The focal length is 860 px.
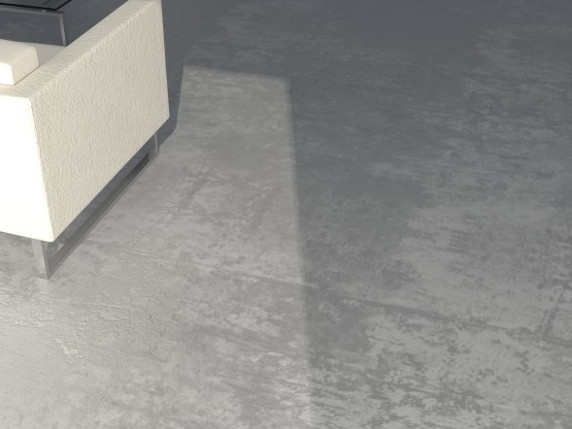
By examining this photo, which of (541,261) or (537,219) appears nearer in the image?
(541,261)

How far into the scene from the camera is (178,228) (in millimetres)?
2677

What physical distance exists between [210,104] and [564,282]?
1.55 meters

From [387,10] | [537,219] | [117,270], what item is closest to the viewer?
[117,270]

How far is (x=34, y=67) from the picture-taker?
2.25 metres

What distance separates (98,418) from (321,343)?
607 millimetres

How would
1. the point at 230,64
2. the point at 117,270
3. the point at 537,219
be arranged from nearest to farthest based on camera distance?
the point at 117,270 < the point at 537,219 < the point at 230,64

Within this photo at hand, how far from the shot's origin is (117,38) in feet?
8.20

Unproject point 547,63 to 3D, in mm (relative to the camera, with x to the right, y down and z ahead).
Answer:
(1083, -629, 3725)

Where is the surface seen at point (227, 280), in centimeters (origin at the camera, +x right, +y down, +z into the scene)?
(-17, 19, 246)

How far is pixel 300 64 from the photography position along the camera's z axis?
3725 millimetres

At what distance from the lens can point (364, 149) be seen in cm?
310

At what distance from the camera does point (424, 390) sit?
6.94ft

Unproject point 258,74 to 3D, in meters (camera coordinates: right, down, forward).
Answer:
(-0.12, -0.59, 3.64)

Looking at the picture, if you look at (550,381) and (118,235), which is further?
(118,235)

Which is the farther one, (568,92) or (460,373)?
(568,92)

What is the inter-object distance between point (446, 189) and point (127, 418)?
1.37 meters

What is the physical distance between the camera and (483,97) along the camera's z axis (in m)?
3.46

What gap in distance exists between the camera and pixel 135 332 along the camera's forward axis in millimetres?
2265

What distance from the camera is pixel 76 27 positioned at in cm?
410

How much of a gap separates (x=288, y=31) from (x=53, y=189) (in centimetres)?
202

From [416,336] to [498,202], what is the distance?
733mm

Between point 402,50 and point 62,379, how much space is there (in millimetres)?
2325
